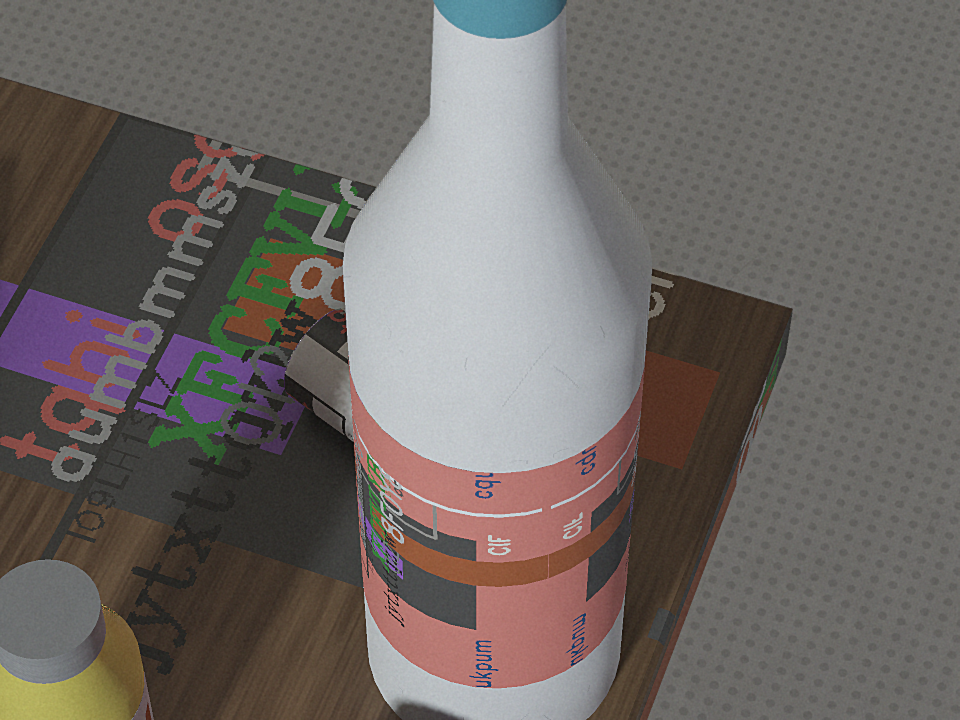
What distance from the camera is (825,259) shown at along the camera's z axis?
1.680m

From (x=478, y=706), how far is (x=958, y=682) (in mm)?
774

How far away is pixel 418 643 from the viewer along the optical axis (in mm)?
770

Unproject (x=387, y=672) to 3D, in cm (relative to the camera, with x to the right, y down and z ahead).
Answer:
(-2.7, 9.1, 80.3)

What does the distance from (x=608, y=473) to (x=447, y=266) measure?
0.094 m

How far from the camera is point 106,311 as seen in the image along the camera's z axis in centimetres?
90.4

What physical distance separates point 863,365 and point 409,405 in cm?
98.9

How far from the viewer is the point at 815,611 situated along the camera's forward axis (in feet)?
5.043

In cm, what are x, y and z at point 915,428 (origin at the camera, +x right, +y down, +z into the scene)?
(25.3, 4.0, 160.8)

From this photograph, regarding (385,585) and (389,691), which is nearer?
(385,585)

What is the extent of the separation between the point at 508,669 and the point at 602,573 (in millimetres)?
41

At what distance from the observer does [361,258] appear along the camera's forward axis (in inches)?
26.32

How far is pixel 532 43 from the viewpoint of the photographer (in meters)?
0.597

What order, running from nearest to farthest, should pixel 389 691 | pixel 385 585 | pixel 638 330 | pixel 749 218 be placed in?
pixel 638 330
pixel 385 585
pixel 389 691
pixel 749 218

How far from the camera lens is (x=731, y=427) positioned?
87.7 centimetres

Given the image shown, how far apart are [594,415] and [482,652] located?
4.21 inches

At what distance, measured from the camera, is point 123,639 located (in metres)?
0.743

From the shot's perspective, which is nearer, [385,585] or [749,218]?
[385,585]

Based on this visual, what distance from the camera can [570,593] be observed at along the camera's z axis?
0.746 meters

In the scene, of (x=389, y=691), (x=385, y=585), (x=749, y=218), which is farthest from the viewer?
(x=749, y=218)

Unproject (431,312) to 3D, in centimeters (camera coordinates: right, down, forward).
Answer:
(-1.1, -1.1, 65.2)

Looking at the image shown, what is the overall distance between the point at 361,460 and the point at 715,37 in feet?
3.607
